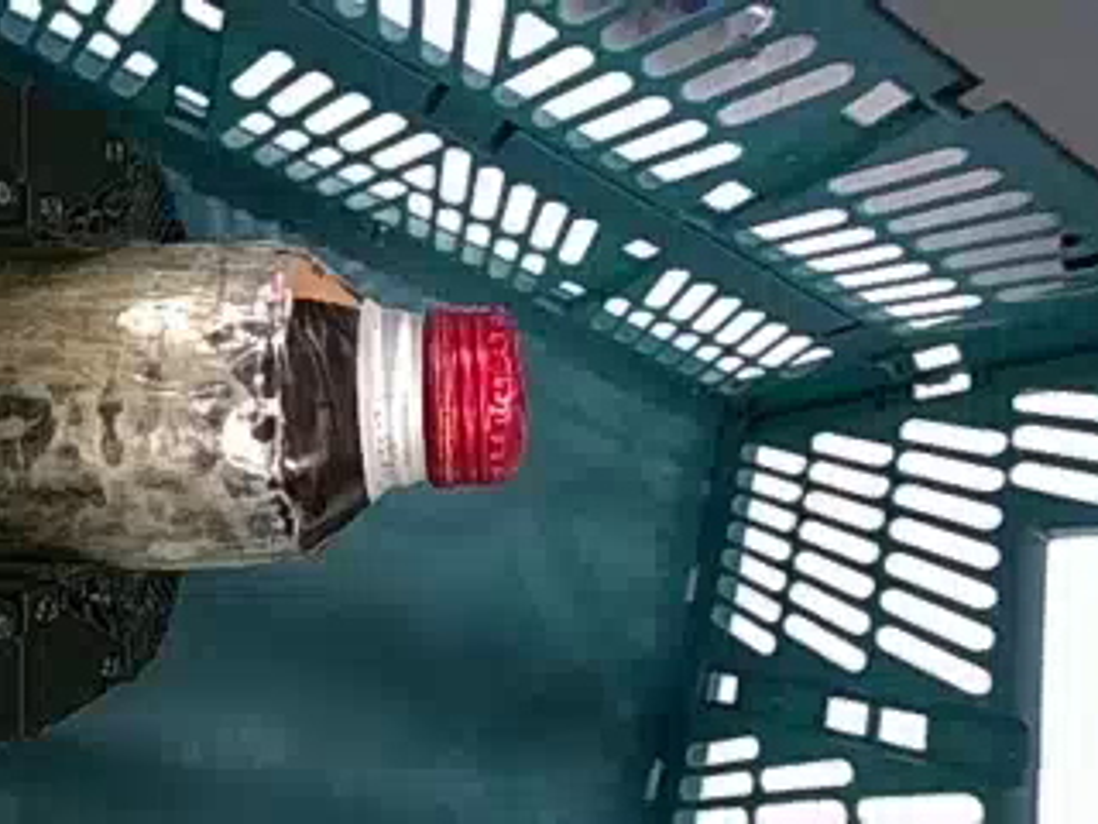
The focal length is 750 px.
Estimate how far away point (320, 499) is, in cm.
14.2
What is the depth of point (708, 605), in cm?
35.0
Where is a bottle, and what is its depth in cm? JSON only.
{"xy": [135, 403], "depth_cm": 13.5}
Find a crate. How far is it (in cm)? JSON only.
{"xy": [547, 633], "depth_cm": 33.8}
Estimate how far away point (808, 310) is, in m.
0.289
